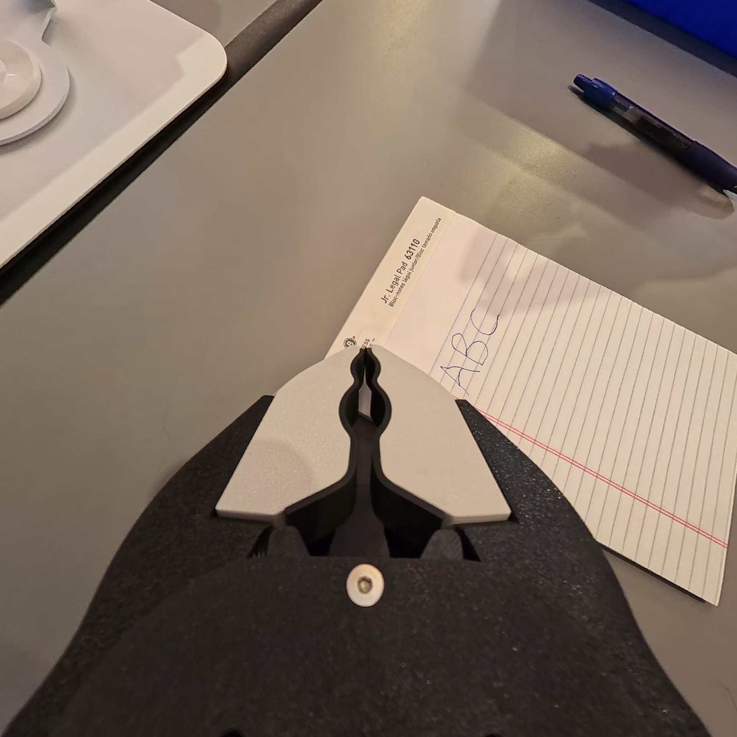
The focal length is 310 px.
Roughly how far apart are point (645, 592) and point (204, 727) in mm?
181

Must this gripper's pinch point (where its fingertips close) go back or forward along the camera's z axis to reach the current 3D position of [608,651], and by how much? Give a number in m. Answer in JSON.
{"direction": "back", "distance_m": 0.098}

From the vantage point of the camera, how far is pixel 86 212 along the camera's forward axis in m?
0.158

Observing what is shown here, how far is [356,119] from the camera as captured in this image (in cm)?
19.3

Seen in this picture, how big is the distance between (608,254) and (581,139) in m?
0.090

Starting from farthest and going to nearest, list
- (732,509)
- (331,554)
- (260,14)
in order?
(260,14), (732,509), (331,554)

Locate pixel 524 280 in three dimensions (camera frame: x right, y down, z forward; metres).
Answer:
(0.087, -0.049, 0.172)

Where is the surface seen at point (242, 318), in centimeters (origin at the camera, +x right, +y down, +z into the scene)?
(-6.1, -2.4, 15.0)

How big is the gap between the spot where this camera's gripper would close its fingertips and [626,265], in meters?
0.167

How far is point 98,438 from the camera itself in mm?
130

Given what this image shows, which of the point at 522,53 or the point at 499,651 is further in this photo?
the point at 522,53

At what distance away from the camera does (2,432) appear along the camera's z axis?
0.416ft

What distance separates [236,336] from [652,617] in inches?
8.74

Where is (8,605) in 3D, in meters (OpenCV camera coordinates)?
(-0.130, 0.086, 0.112)

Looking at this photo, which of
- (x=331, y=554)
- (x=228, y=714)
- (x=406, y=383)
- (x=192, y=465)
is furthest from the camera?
(x=331, y=554)

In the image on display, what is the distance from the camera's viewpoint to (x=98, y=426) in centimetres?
13.1

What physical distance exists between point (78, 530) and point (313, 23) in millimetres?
323

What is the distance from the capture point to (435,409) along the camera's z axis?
9.2 cm

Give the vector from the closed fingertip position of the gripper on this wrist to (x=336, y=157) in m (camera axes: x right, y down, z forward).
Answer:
(-0.018, -0.117, 0.039)

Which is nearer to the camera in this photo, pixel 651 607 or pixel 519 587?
pixel 519 587

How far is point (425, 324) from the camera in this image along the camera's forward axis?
0.522 feet

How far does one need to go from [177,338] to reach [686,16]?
445mm

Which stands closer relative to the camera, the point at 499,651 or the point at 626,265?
the point at 499,651

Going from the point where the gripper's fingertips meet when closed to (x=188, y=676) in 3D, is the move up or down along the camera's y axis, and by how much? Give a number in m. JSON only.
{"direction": "down", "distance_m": 0.048}

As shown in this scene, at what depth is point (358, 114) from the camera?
19.4 centimetres

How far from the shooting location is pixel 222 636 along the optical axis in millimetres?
43

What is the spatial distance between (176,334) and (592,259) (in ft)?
0.753
